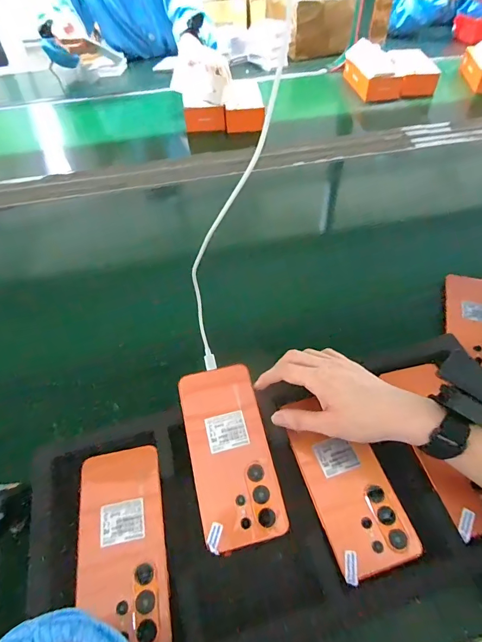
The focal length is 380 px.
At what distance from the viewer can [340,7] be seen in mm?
1126

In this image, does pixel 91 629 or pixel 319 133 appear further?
pixel 319 133

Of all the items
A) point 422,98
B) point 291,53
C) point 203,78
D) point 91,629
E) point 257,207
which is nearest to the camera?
point 91,629

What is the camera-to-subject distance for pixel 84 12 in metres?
1.194

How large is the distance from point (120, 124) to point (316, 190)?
78.8 centimetres

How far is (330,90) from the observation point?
1.198m

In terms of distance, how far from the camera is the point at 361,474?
1.238 feet

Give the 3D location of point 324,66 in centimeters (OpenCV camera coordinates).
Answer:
(26.0, -78.8, 118.0)

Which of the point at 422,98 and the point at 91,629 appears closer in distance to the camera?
the point at 91,629

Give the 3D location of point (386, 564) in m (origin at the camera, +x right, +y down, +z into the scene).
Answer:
(0.126, 0.211, 0.330)

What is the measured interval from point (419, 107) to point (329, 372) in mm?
1098

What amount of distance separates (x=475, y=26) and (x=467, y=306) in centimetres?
129.2

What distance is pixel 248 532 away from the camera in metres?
0.350

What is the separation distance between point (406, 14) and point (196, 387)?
1579 mm

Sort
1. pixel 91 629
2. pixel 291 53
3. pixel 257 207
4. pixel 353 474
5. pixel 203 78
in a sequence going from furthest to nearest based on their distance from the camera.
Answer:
pixel 257 207 > pixel 291 53 > pixel 203 78 > pixel 353 474 > pixel 91 629

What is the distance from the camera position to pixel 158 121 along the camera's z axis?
1384mm

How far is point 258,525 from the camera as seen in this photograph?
35.2cm

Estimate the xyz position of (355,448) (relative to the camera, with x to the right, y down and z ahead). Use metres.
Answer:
(0.118, 0.132, 0.392)

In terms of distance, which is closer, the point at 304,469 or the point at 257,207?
the point at 304,469

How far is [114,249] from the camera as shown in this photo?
55.36 inches

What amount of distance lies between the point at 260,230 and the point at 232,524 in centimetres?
147.0

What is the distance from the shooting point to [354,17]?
108.7 cm

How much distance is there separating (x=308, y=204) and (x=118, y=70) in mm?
848
